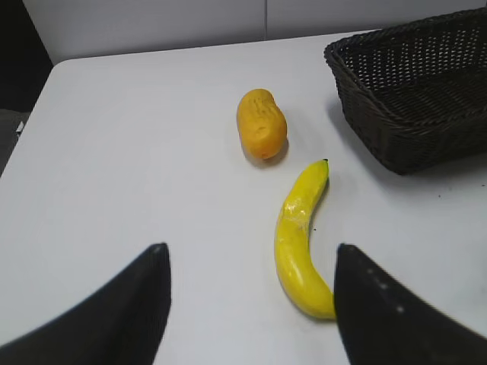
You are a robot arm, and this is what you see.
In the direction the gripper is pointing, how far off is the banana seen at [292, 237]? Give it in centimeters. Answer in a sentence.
Only counting the approach direction, the banana seen at [292, 237] is forward of the fingertip plane by 22.4 centimeters.
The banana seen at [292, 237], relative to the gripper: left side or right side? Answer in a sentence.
In this image, the banana seen at [292, 237] sits on the gripper's right.
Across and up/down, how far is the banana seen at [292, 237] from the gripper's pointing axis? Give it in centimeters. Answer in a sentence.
The in-plane displacement from the gripper axis to the banana seen at [292, 237] amounts to 4.3 centimeters to the right and 11.9 centimeters down.
